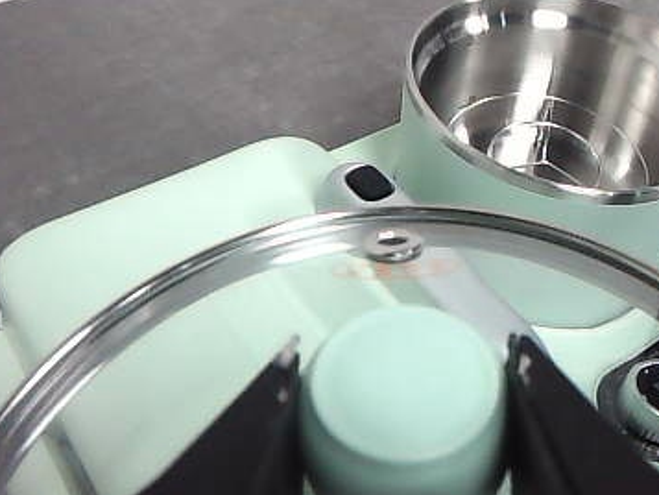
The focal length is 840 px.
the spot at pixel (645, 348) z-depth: 0.38 m
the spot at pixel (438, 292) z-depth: 0.31 m
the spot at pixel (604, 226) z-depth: 0.35 m
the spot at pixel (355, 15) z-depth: 0.66 m
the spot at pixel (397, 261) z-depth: 0.18 m
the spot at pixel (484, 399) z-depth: 0.11 m
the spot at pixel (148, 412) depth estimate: 0.30 m
